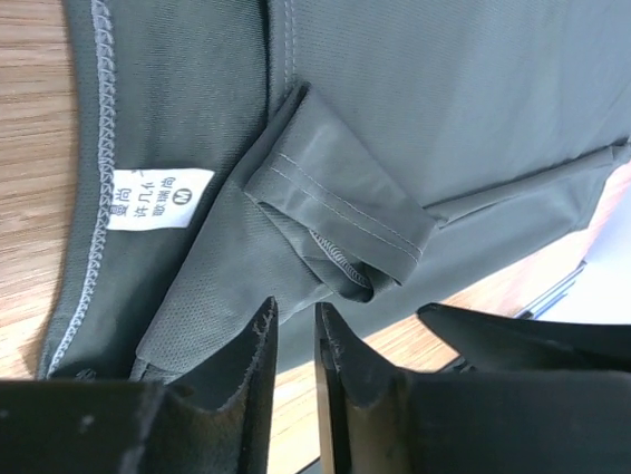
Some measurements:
camera range to the folded sleeve hem located at column 340, row 193 = 19 centimetres
the point at column 91, row 330 observed depth = 15 centimetres
closer to camera (the point at column 611, row 250 vs the point at column 225, row 261) = The point at column 225, row 261
the point at column 290, row 98 vs the point at column 88, row 110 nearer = The point at column 88, row 110
